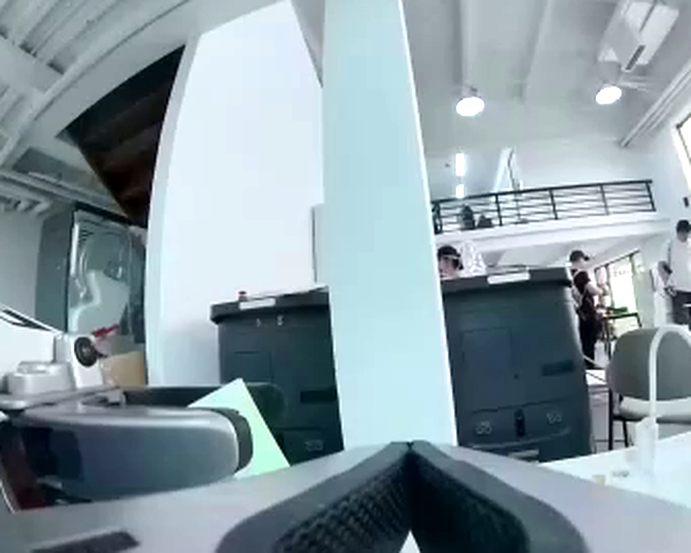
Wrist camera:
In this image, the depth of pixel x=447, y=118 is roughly 5.7m.
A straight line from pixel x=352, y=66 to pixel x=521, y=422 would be 1.1m long.
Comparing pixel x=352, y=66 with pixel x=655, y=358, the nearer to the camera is pixel x=655, y=358.
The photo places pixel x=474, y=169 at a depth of 6.1m.
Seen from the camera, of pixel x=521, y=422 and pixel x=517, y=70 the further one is pixel x=517, y=70.
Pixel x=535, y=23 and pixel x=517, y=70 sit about 1.1m from each other.
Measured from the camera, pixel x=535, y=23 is 3.4m away.
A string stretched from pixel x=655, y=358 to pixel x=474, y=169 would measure 6.5m.
